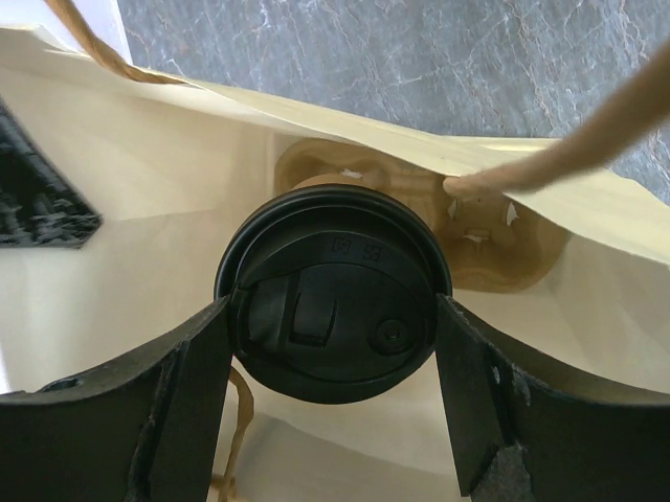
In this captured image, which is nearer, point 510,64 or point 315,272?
point 315,272

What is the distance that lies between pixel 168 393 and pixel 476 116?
1.042 ft

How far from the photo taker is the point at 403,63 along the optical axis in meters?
0.35

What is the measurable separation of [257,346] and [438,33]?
29.9 cm

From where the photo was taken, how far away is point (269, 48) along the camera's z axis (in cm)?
43.9

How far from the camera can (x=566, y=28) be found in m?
0.27

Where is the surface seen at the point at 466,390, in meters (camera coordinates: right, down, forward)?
(0.031, 0.035, 0.102)

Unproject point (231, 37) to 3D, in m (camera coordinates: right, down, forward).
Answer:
(-0.126, -0.248, 0.468)

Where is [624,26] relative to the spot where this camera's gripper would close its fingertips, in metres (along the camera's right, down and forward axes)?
(0.180, -0.161, 0.106)

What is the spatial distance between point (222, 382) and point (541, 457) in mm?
85

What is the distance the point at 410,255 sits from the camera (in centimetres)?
13.5

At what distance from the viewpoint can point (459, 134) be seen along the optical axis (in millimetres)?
343

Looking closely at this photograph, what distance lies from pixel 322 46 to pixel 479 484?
1.310 ft

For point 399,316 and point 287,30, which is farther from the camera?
point 287,30

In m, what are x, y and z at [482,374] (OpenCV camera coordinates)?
(0.031, 0.027, 0.091)

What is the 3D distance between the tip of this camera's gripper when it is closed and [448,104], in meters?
0.26

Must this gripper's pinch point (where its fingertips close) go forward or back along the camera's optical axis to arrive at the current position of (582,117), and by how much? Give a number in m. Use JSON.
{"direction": "forward", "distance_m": 0.136}

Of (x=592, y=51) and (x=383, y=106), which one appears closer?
(x=592, y=51)

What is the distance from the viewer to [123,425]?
0.212ft

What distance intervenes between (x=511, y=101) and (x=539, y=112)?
0.02m

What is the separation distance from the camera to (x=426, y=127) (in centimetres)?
35.9

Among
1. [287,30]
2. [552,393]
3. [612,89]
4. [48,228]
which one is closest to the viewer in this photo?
[552,393]

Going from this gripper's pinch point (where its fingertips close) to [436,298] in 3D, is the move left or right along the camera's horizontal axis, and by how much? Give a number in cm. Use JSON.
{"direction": "right", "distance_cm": 3.4}

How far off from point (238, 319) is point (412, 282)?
2.30 inches

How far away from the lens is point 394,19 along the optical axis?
34.5cm

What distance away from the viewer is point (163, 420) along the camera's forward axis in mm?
79

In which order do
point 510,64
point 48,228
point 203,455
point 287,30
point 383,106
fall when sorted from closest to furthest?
point 203,455
point 48,228
point 510,64
point 383,106
point 287,30
